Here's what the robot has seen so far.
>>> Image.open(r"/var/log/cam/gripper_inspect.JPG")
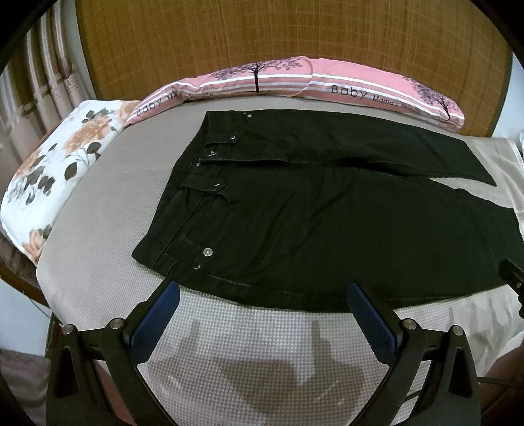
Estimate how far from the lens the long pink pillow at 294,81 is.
Approx. 412 millimetres
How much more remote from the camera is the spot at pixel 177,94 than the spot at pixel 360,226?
Approx. 256 millimetres
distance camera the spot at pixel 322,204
Approx. 235 millimetres
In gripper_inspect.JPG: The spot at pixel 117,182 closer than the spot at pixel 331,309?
No
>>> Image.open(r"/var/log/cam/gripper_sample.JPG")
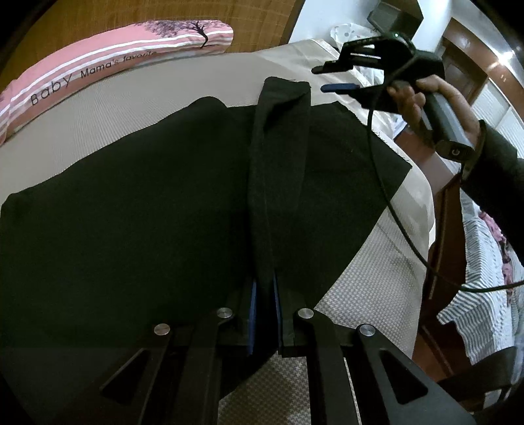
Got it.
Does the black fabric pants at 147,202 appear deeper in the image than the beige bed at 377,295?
No
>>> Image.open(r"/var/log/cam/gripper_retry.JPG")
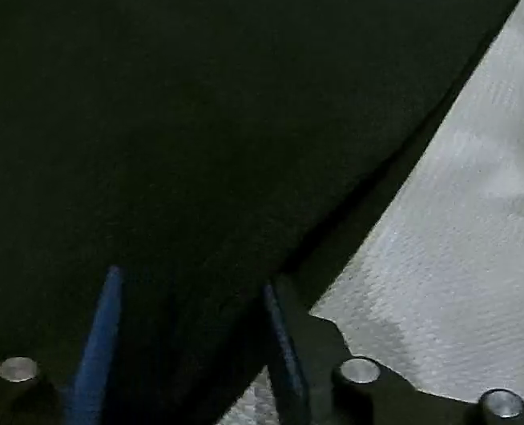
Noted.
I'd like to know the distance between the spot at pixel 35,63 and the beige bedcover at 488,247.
Approx. 187 millimetres
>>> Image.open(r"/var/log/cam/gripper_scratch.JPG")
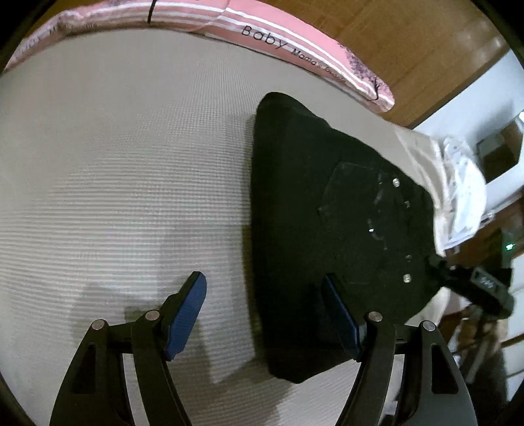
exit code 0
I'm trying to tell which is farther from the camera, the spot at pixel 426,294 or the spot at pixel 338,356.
The spot at pixel 426,294
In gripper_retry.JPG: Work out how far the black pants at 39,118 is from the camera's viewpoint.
Approx. 148 millimetres
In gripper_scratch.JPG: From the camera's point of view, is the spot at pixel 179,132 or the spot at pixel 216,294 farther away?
The spot at pixel 179,132
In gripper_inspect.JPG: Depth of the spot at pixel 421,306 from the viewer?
Approx. 153 millimetres
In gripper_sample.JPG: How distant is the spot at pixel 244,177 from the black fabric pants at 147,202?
Approx. 79 millimetres
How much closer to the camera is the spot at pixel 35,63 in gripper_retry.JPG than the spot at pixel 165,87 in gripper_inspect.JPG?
283 millimetres
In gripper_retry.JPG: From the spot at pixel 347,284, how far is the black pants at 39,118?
Approx. 116 millimetres
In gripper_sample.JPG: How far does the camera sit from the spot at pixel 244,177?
Approx. 163 millimetres
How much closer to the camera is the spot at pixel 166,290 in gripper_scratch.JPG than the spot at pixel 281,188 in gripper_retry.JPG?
51 millimetres
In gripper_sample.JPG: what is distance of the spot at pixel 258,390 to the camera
Approx. 89 millimetres
